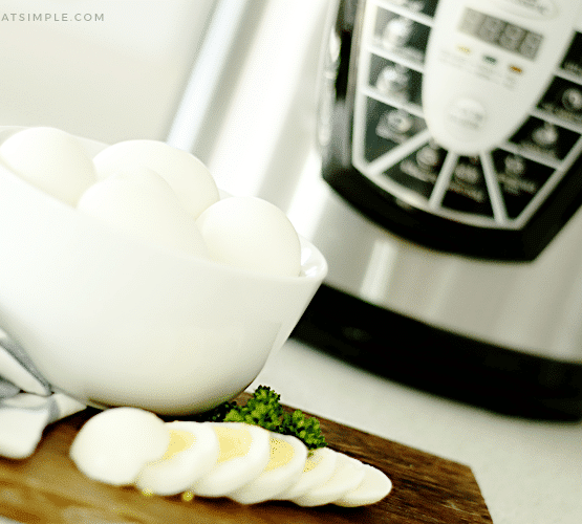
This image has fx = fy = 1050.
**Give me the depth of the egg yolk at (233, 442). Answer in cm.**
44.1 cm

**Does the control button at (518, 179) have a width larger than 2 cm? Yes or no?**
yes

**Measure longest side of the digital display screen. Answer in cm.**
5.1 cm

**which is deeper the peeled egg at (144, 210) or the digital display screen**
the digital display screen

